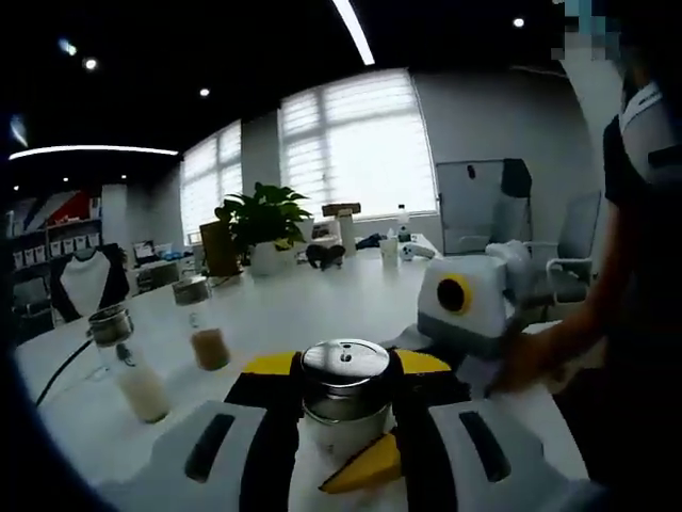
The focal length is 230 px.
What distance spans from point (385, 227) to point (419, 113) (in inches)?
51.88

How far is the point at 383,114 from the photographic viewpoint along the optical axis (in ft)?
6.83

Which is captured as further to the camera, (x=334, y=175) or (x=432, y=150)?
(x=334, y=175)

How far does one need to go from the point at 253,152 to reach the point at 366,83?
1.68 m

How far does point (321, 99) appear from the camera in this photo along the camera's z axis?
223.4cm

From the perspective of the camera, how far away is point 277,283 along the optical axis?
703 mm

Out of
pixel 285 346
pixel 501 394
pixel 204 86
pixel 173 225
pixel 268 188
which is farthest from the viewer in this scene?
pixel 173 225

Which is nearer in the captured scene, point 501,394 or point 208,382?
point 501,394

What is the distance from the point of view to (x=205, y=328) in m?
0.23

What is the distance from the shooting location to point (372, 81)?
6.640 feet

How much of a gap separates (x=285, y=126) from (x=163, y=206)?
3.19 m

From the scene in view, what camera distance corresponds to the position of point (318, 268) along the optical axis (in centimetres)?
86.2

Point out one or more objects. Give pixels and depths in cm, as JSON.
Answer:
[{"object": "seasoning bottle", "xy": [344, 392], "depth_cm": 8.4}, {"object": "white worktop", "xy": [321, 298], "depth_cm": 51.1}]

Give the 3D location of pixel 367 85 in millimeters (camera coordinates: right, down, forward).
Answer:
(217, -1939, 2054)

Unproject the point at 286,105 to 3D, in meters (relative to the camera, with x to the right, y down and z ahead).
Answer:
(-0.810, -1.936, 2.373)

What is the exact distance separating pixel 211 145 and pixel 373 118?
262.1 cm

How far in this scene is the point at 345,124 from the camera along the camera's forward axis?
87.18 inches

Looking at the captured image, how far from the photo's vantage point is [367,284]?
0.58 metres
